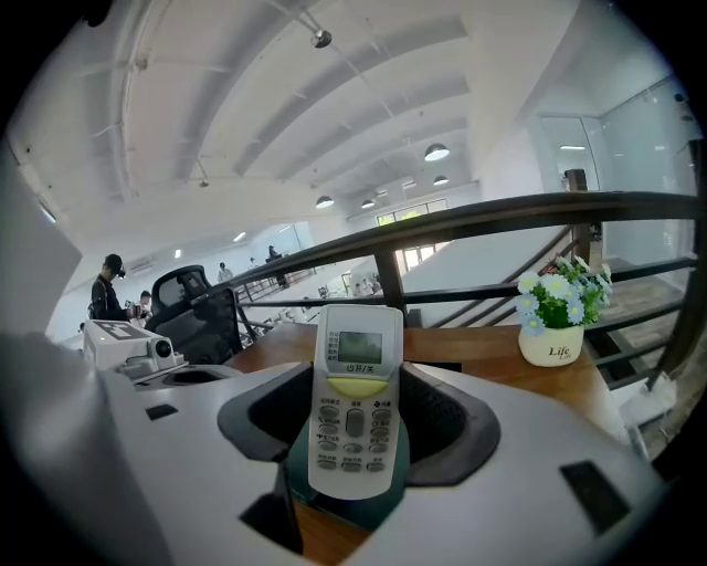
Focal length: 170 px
Prompt: Camera-to-surface at <419, 353> range? Give it in m.
Response: 0.35 metres

Prompt: 10 metres: is the surface at <317, 278> farther than that from the camera?
Response: no

Prompt: which one closer to camera, the surface at <233, 173> or the surface at <354, 398>?
Response: the surface at <354, 398>

Prompt: From this vantage point, how far off is the surface at <400, 133>? Give it in m.
Response: 3.01 metres

Prompt: Is distance camera to the white remote control @ <355, 404> smaller than 0.2 metres?
Response: yes

Prompt: Work out which of the surface at <259, 355> and the surface at <316, 164> is closer to the camera.
Response: the surface at <259, 355>

